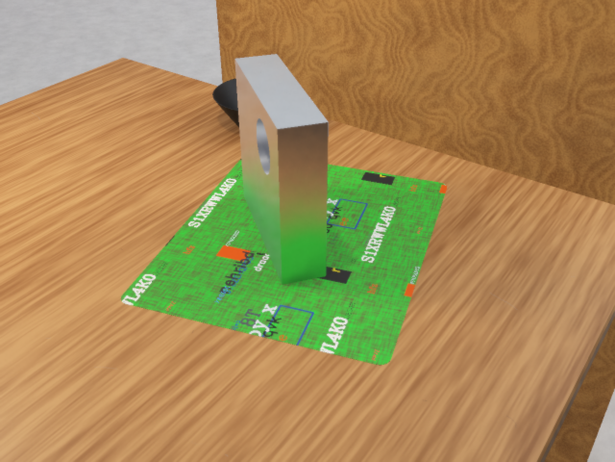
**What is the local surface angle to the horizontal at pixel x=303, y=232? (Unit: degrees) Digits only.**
90

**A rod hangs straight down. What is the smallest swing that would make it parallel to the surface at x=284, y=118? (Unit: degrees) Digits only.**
90

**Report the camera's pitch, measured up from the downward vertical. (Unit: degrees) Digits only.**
55

